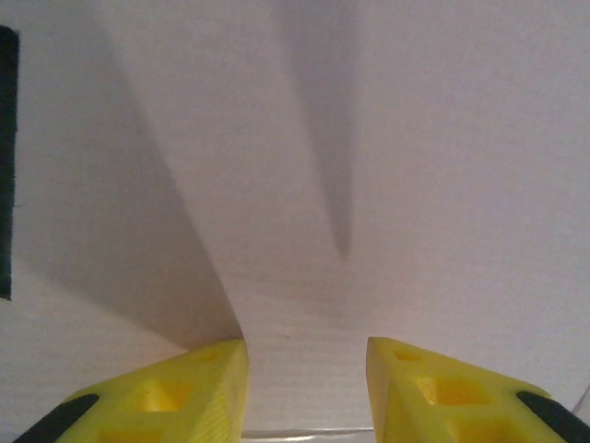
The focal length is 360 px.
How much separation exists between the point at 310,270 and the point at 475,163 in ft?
0.181

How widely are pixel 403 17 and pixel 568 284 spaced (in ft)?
0.357

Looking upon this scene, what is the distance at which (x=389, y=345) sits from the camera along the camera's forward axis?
0.271 ft

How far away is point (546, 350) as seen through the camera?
0.438ft

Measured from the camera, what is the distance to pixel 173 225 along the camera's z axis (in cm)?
8.2

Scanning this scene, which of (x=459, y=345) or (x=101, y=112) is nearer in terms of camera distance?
(x=101, y=112)

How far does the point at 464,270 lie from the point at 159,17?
104mm

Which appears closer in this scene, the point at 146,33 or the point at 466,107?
the point at 146,33

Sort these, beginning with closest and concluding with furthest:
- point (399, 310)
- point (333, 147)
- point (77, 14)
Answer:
point (77, 14)
point (333, 147)
point (399, 310)

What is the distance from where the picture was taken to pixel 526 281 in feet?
0.395

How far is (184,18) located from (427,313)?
101mm

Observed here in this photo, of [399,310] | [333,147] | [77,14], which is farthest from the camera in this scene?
[399,310]

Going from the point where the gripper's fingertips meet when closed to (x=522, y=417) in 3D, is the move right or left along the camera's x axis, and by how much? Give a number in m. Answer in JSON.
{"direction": "right", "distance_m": 0.033}

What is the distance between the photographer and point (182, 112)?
0.076 m

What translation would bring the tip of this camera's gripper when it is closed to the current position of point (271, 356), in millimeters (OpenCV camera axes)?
(-9, 2, 6)

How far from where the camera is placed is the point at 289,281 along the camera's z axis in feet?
0.309

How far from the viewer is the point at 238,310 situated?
0.302ft

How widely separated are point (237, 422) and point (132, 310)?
36 mm

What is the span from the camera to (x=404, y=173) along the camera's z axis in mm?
95

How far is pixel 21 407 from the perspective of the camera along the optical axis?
83 millimetres

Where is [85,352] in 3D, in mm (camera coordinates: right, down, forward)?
(-50, 30, 84)

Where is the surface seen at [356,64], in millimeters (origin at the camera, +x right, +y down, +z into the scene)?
(13, -37, 83)

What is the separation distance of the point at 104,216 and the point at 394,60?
0.245ft

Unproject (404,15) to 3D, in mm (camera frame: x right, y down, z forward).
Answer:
(24, -48, 83)

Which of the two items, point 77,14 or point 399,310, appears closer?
point 77,14

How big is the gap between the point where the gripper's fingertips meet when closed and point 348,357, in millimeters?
20

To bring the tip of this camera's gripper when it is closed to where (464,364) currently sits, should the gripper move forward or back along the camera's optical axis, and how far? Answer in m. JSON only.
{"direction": "back", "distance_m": 0.020}
